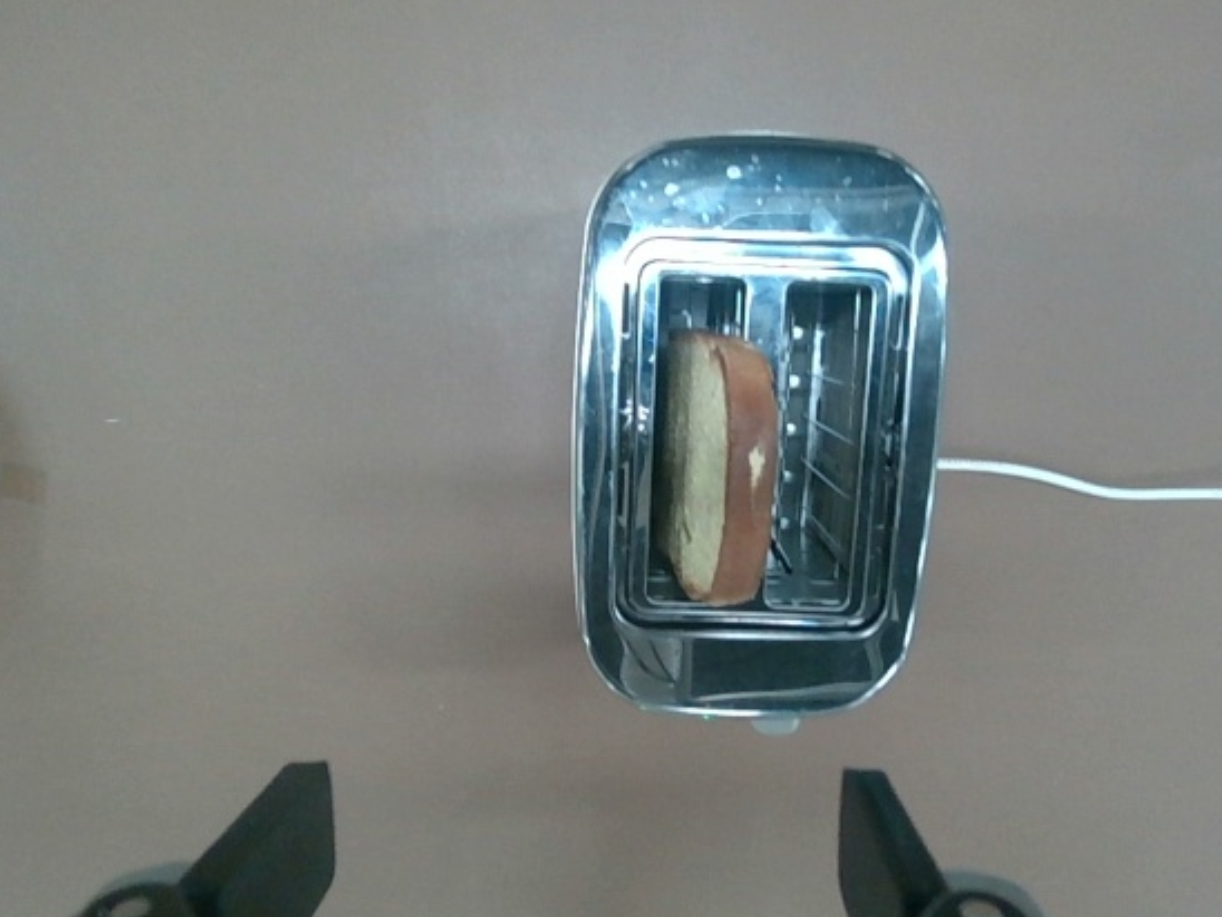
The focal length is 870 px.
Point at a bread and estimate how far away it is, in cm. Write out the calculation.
Location: (719, 442)
Endpoints: (704, 602), (728, 337)
Size in pixels = sqrt((728 - 704)^2 + (602 - 337)^2) = 266 px
Real size ≈ 10.1 cm
Distance = focal length * real size / size in pixels = 870 * 10.1 / 266 = 33.0 cm
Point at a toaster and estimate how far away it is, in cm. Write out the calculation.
Location: (797, 246)
Endpoints: (730, 714), (777, 136)
Size in pixels = sqrt((777 - 730)^2 + (714 - 136)^2) = 580 px
Real size ≈ 24.5 cm
Distance = focal length * real size / size in pixels = 870 * 24.5 / 580 = 36.8 cm
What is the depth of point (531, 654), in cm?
57.0
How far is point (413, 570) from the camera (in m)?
0.558
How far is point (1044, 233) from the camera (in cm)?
52.6
